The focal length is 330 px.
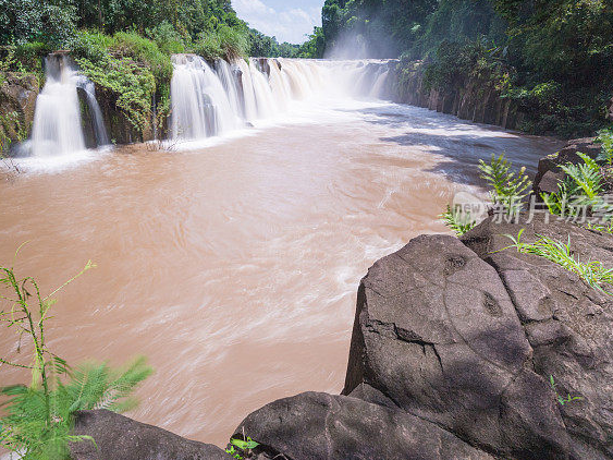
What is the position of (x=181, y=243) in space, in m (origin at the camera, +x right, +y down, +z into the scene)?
(-2.06, 0.21, 5.08)

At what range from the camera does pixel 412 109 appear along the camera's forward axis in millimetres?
21202

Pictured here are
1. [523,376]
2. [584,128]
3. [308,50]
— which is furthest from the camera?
[308,50]

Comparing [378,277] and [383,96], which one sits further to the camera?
[383,96]

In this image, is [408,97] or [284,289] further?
[408,97]

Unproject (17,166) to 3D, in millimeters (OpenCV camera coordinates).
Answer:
(-7640, -1676, 7520)

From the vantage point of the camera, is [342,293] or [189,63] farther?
[189,63]

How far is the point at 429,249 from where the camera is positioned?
95.5 inches

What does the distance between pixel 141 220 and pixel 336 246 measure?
353cm

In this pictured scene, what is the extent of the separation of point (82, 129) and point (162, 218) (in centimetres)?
606

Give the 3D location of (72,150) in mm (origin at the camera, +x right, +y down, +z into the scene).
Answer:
(-7174, -2411, 8914)

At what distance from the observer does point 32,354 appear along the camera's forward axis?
304 cm

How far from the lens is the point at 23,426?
1.06 meters

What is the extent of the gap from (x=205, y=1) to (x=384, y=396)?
91.3 feet

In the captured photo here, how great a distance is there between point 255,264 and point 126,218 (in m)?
2.84

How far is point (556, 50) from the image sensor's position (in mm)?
11682

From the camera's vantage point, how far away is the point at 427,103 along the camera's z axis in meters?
21.0

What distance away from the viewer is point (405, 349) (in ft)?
5.88

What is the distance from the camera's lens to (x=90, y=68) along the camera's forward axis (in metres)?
8.89

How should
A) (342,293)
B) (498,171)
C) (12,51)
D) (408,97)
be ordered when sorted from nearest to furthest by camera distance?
(498,171) → (342,293) → (12,51) → (408,97)

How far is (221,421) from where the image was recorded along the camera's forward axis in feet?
8.79

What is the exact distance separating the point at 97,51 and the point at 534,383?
12.2m

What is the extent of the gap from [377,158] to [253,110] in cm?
805
